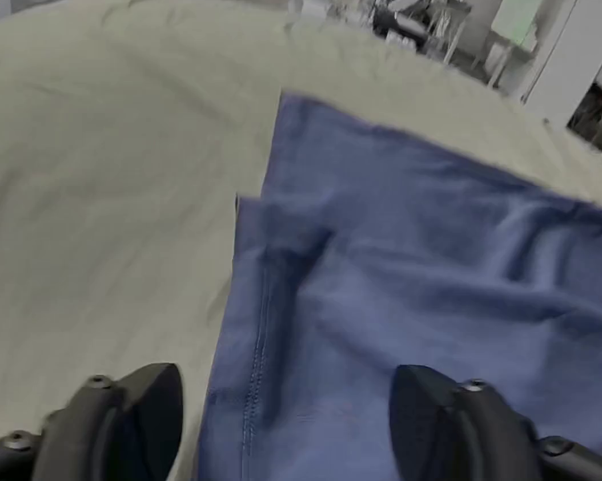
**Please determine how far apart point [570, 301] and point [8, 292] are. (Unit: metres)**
0.364m

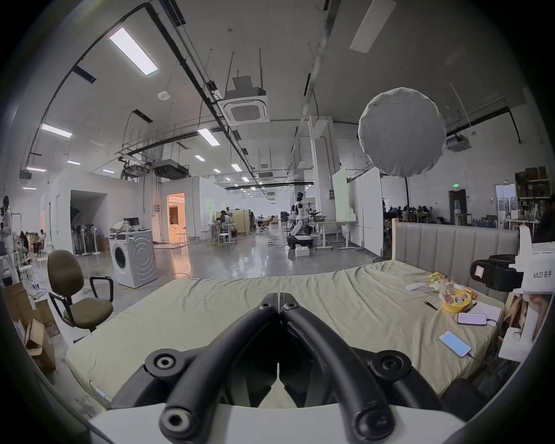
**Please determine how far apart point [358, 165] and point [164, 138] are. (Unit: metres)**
9.560m

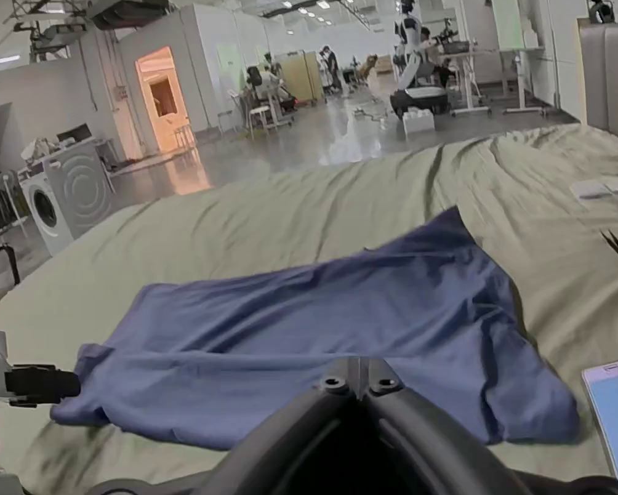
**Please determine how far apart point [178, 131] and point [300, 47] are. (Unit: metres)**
3.327m

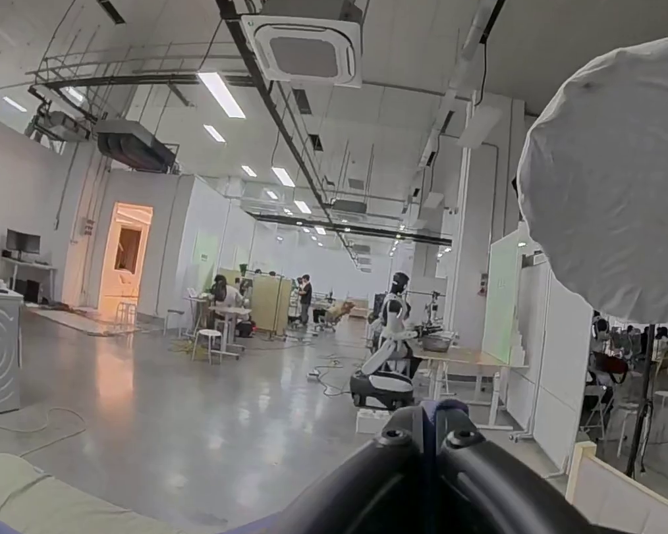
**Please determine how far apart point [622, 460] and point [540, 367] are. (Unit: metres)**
1.201m

